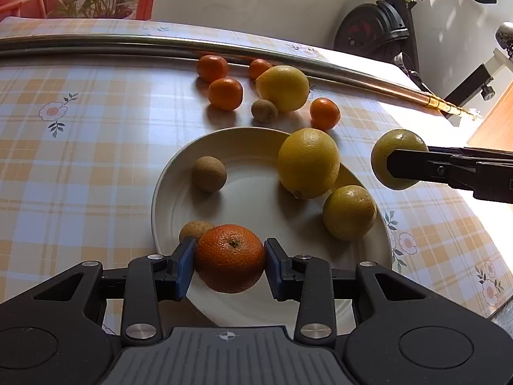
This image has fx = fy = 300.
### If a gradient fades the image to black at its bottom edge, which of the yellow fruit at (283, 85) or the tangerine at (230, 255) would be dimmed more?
the tangerine

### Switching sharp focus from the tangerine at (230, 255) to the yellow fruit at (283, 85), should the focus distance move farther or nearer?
farther

